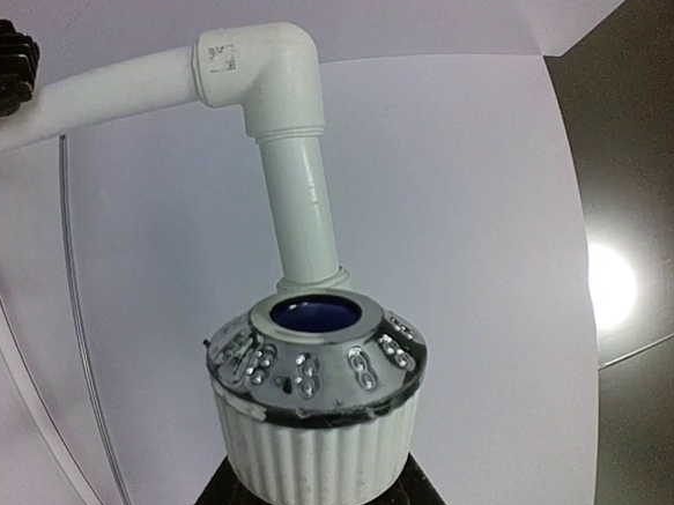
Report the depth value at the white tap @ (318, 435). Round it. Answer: 5 cm
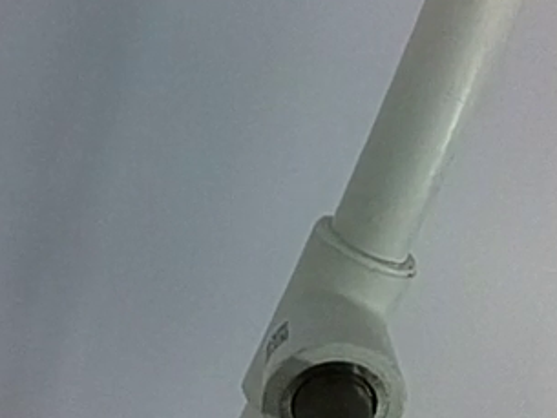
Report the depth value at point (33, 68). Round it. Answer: 46 cm
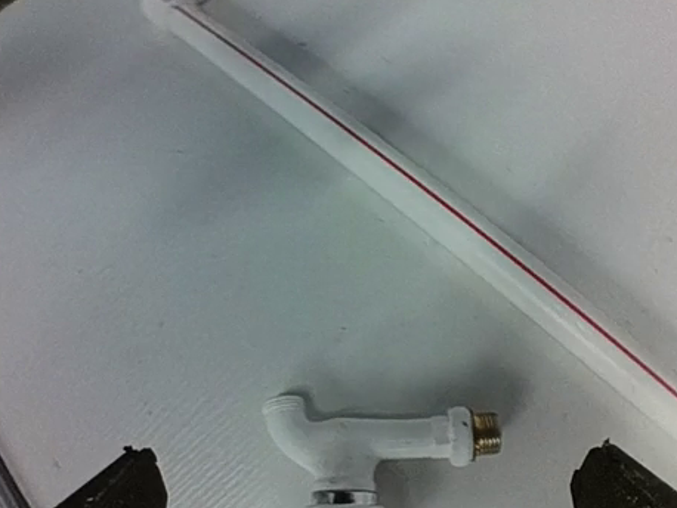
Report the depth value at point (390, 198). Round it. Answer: 27 cm
